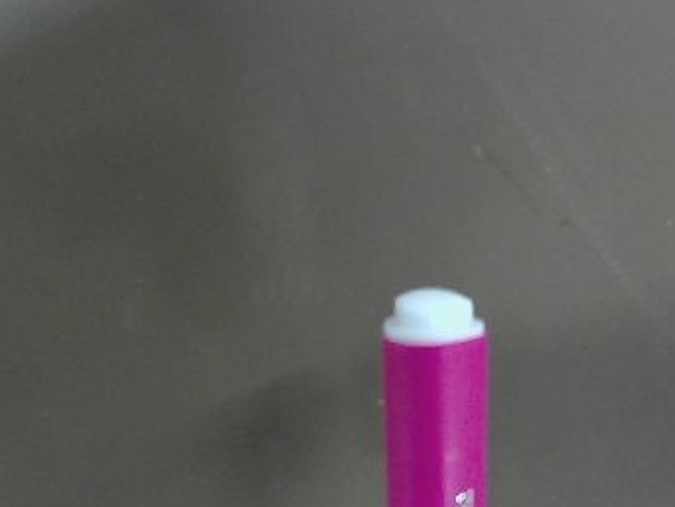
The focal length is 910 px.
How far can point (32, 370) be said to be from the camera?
17.7 centimetres

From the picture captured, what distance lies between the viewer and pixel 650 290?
0.18m

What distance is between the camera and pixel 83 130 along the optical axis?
172 mm

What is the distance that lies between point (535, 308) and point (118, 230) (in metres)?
0.08

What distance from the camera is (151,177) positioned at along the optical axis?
0.17 meters

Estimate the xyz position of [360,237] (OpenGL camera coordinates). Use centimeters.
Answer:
(0.5, 0.3, -17.5)

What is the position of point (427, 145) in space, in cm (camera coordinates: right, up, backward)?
(1.7, 2.0, -17.3)

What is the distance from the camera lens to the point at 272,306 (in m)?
0.18

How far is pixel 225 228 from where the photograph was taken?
6.86 inches

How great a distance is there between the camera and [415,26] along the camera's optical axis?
0.17 metres

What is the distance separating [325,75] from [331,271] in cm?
3.6

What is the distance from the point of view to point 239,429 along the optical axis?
17.9 centimetres

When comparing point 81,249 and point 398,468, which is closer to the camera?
point 398,468

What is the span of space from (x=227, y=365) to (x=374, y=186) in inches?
1.77

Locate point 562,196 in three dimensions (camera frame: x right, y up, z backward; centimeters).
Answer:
(4.3, 1.1, -17.4)

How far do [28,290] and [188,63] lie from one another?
0.05 m

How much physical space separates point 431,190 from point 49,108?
72 mm

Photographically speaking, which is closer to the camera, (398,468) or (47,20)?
(398,468)

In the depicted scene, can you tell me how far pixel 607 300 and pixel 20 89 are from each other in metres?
0.12

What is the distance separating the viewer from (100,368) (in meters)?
0.18
